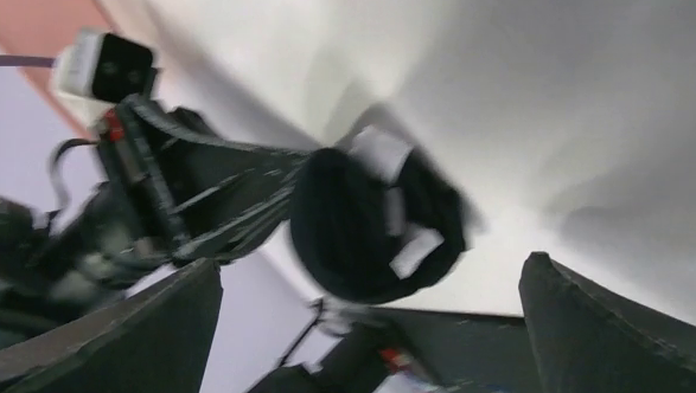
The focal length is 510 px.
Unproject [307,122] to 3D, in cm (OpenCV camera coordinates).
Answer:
(-2.0, -3.8, 26.5)

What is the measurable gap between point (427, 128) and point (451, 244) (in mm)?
42

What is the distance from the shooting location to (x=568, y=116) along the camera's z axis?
0.408 ft

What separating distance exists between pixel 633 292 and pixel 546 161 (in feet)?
0.167

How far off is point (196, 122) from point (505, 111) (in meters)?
0.209

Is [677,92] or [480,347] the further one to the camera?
[480,347]

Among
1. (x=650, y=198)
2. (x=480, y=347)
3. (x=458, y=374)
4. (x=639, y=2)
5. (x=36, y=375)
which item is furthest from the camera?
(x=458, y=374)

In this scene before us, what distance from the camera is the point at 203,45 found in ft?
1.050

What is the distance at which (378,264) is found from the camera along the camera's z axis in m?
0.178

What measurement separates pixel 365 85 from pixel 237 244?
0.443 ft

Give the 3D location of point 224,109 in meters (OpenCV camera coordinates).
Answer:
(-0.091, -0.065, 0.388)

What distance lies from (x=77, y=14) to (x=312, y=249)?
0.380 metres

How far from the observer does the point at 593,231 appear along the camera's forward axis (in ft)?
0.479

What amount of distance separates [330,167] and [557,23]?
98 mm

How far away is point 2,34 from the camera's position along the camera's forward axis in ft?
1.328

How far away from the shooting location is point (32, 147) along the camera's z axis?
0.796 meters

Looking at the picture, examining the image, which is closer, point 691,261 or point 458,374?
point 691,261

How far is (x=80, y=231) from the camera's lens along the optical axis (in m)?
0.304

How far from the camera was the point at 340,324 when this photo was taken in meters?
0.606

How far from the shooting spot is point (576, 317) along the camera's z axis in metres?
0.107

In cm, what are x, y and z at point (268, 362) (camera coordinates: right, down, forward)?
(-13.1, 27.7, 85.6)

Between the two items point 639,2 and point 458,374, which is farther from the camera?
point 458,374

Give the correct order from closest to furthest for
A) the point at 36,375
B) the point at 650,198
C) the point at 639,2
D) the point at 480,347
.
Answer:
the point at 36,375 < the point at 639,2 < the point at 650,198 < the point at 480,347
